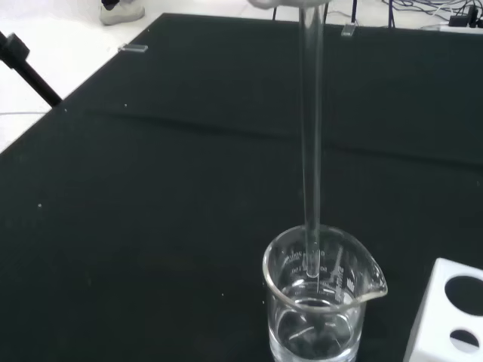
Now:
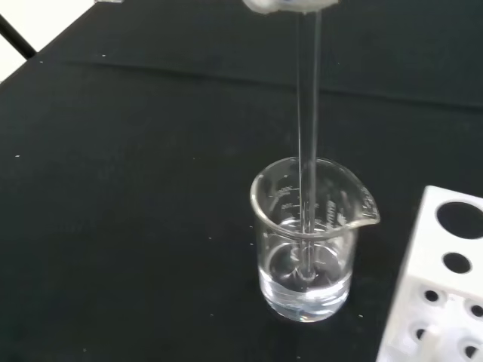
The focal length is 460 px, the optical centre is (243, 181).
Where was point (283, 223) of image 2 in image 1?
[293, 285]
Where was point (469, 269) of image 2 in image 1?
[477, 346]
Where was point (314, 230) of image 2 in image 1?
[323, 292]
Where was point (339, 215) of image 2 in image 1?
[348, 280]
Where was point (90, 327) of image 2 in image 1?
out of view
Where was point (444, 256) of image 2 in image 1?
[452, 332]
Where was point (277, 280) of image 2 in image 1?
[286, 345]
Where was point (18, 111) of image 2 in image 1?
[41, 159]
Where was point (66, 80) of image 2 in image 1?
[88, 129]
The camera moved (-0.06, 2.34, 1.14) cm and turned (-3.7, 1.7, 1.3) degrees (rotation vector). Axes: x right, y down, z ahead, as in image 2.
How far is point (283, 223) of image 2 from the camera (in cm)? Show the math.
Match in image 1: (293, 285)
Lens distortion: small
Without the rotation = (293, 285) rotated by (3.7, -1.7, -1.3) degrees = (281, 253)
Disparity in y = 253 - 223 = 30 px
Pixels from centre = 253 - 181 = 72 px
Depth = (focal length × move down - pixels from centre × move ahead) / disparity = (460 × 2.34 - 72 × 1.14) / 30 = (1076.4 - 82.08) / 30 = 994.32 / 30 = 33.1 cm
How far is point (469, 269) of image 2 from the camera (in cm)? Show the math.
Match in image 1: (477, 346)
Lens distortion: small
Without the rotation = (477, 346) rotated by (3.7, -1.7, -1.3) degrees = (459, 306)
Disparity in y = 306 - 269 = 37 px
Pixels from centre = 306 - 181 = 125 px
Depth = (focal length × move down - pixels from centre × move ahead) / disparity = (460 × 2.34 - 125 × 1.14) / 37 = (1076.4 - 142.5) / 37 = 933.9 / 37 = 25.2 cm
